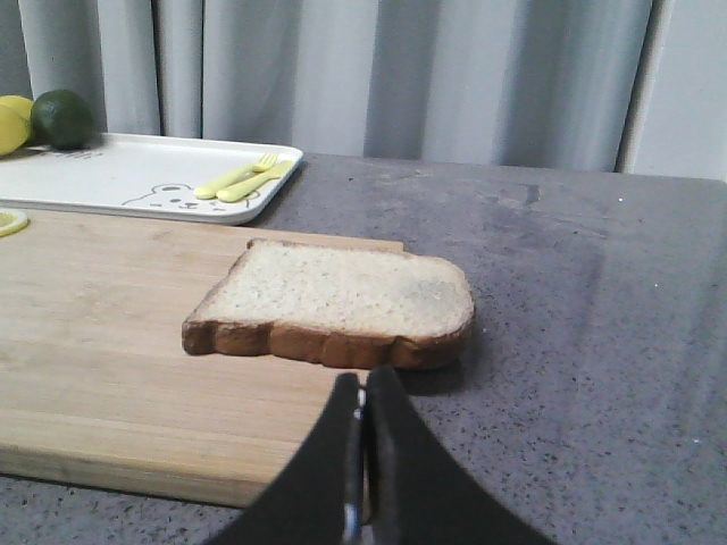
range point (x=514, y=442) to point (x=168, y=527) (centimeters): 14.2
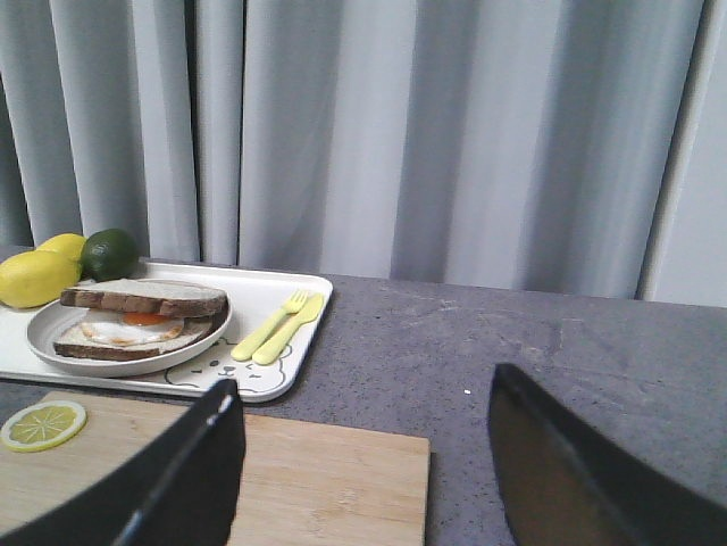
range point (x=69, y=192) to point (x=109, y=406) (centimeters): 49.8
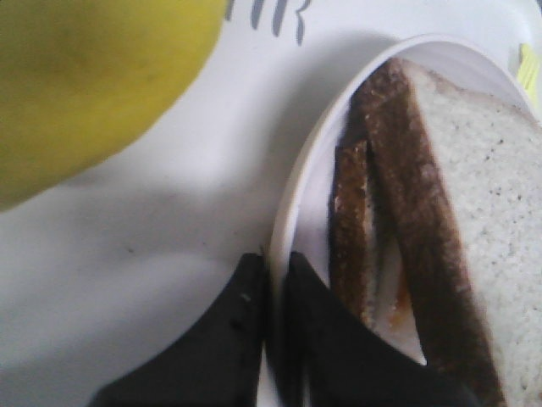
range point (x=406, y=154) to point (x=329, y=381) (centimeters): 9.3
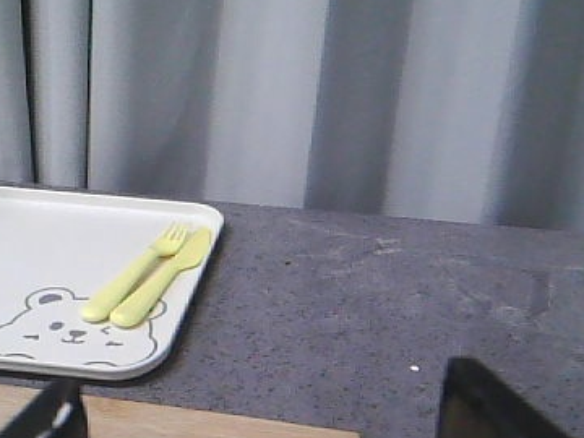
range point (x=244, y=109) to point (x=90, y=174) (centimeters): 16.9
